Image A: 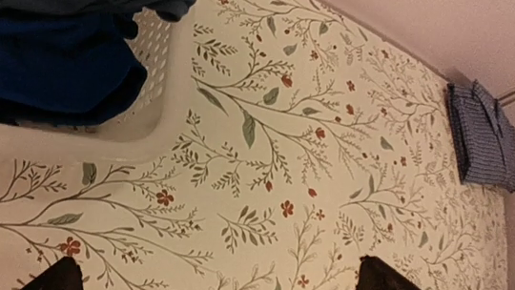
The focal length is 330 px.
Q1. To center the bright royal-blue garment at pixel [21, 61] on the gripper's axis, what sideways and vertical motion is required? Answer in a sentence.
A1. Pointing the fingers straight at the bright royal-blue garment at pixel [21, 61] calls for a shift of 0.142 m left and 0.034 m up.

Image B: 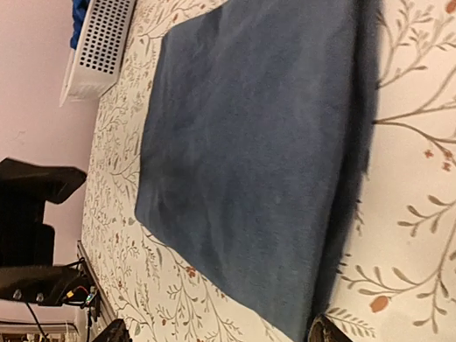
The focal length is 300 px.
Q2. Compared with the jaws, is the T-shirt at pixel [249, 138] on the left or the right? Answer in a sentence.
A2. Aligning the TCP with the T-shirt at pixel [249, 138] requires a shift to the right.

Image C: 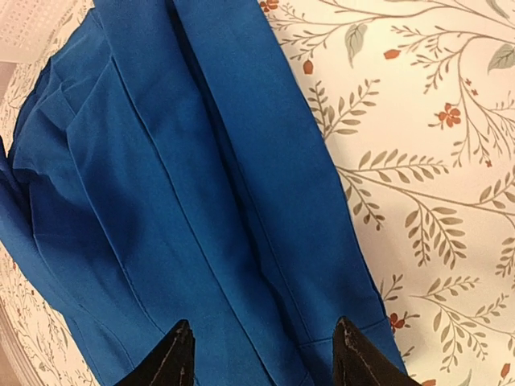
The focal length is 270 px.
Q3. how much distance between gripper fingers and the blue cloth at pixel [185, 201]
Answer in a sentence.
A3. Right now, the blue cloth at pixel [185, 201] is 0.079 m from the gripper tips.

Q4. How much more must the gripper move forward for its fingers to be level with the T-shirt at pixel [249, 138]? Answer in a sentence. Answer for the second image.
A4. Projected onto the approach axis, the distance from the fingertips to the T-shirt at pixel [249, 138] comes to 0.117 m.

